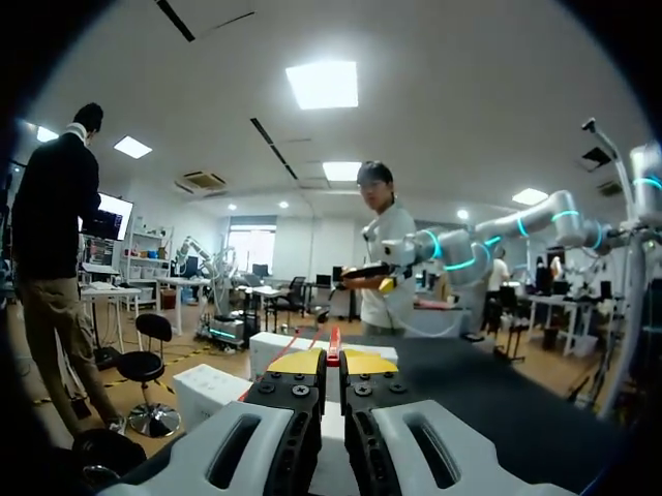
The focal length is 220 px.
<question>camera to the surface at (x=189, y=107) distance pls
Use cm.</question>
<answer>157.3 centimetres.</answer>
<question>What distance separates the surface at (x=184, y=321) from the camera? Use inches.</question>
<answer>It's roughly 115.3 inches from the lens.</answer>
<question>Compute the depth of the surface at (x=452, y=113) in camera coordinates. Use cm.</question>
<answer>Approximately 167.6 centimetres.</answer>
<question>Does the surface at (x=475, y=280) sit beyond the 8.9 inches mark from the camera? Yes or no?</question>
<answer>yes</answer>
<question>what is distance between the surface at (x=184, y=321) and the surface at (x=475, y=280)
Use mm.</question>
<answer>Approximately 3938 millimetres.</answer>
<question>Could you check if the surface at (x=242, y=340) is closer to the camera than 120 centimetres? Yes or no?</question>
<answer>no</answer>
